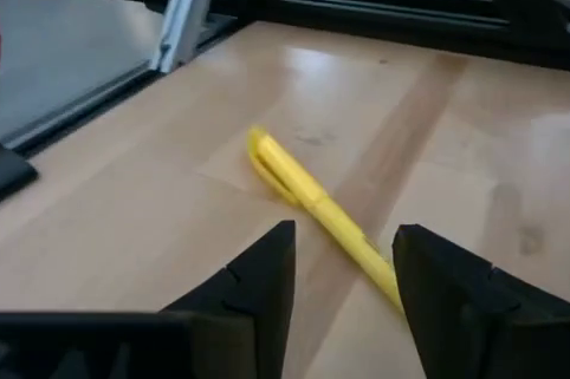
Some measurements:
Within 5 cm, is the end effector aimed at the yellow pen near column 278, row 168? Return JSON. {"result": true}
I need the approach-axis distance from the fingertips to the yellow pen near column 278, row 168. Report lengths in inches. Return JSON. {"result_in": 2.5}
